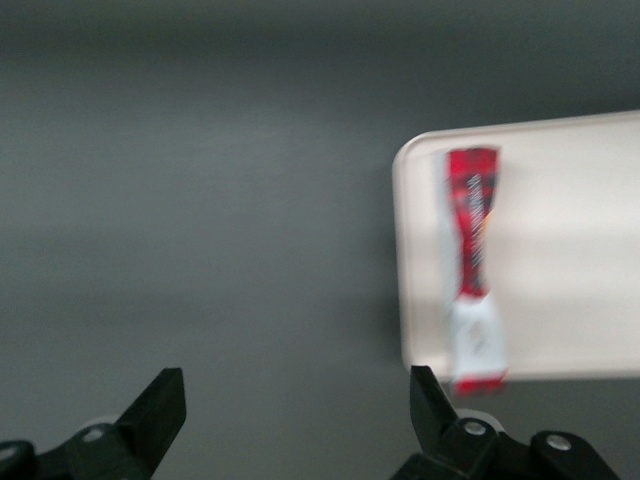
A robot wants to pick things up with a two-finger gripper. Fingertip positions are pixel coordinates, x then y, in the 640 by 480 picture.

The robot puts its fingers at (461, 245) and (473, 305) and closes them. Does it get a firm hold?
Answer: No

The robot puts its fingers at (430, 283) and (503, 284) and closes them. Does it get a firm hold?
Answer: Yes

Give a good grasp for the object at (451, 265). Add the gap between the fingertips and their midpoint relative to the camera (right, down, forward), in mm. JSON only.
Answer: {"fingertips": [[439, 267], [486, 264]], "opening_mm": 44, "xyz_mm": [133, 20, 369]}

